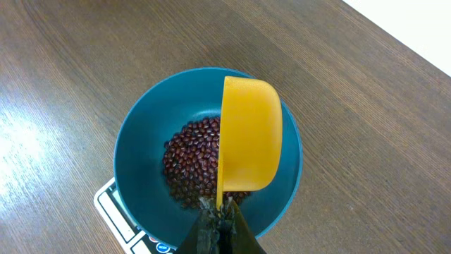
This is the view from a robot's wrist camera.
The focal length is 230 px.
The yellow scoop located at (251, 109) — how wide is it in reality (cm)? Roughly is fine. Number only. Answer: 3
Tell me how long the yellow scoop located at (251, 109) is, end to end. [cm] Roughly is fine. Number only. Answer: 6
